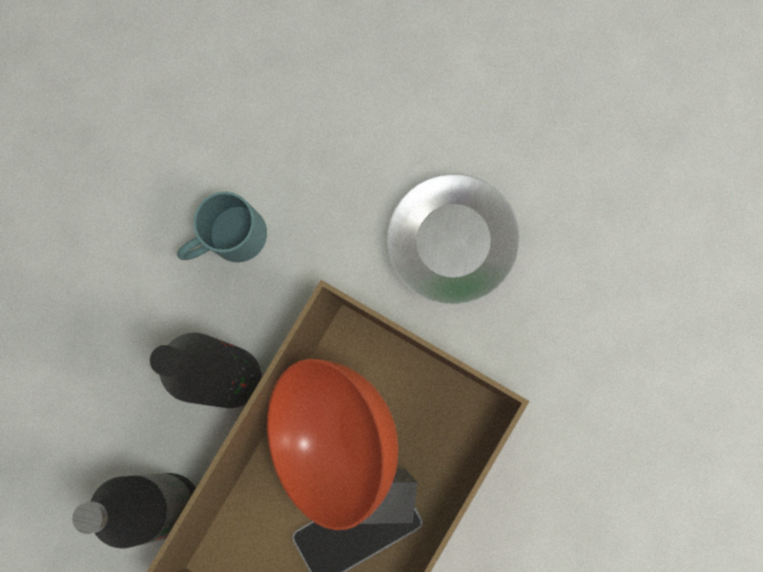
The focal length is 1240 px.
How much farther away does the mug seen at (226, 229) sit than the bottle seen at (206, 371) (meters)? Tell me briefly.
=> I'd say 0.24 meters.
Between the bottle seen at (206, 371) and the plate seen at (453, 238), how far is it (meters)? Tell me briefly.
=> Looks like 0.37 meters.
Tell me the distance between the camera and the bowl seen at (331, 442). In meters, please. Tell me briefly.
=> About 1.39 meters from the camera.
